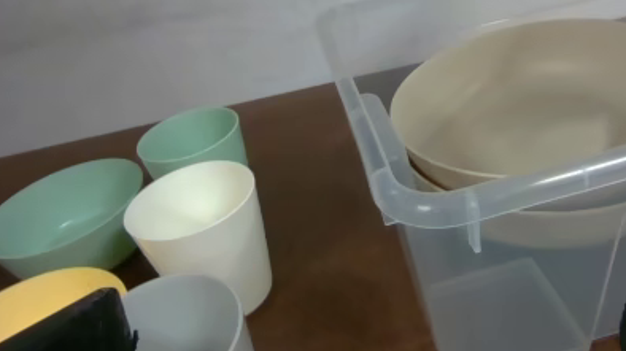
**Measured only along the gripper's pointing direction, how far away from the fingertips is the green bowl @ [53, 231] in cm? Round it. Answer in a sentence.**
Counting only the direction the gripper points, the green bowl @ [53, 231] is ahead of the jaw tips by 28 cm.

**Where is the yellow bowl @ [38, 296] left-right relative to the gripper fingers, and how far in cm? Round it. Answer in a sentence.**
Measured sideways from the fingers, the position of the yellow bowl @ [38, 296] is 21 cm to the left.

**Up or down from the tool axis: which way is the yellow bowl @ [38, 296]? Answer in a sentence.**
For pointing at the yellow bowl @ [38, 296], the required vertical shift in gripper coordinates is down.

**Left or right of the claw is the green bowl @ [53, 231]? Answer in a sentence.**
To center on the green bowl @ [53, 231], the arm must translate left.

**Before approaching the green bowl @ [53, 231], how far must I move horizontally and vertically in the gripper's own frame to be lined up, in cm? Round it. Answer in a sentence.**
Aligning the claw with the green bowl @ [53, 231] in the gripper's frame takes 28 cm to the left and 19 cm down.

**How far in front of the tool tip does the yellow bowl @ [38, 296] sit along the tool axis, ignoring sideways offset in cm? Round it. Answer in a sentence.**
To be level with the yellow bowl @ [38, 296], the gripper must still advance 17 cm.

